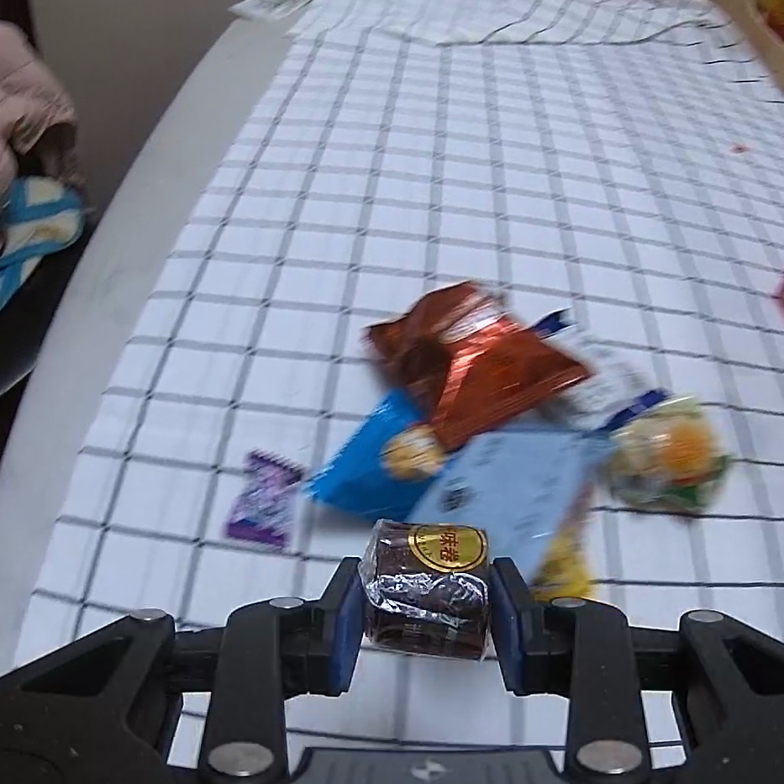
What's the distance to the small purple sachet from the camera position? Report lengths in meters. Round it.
0.27 m
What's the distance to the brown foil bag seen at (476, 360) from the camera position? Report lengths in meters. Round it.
0.28 m
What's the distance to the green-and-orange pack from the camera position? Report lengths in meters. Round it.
0.28 m
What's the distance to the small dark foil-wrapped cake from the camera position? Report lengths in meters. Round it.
0.14 m
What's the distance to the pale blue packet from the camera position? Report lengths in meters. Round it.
0.23 m
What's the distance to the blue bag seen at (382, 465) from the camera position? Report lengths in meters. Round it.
0.26 m
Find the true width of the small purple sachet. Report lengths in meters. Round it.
0.03 m
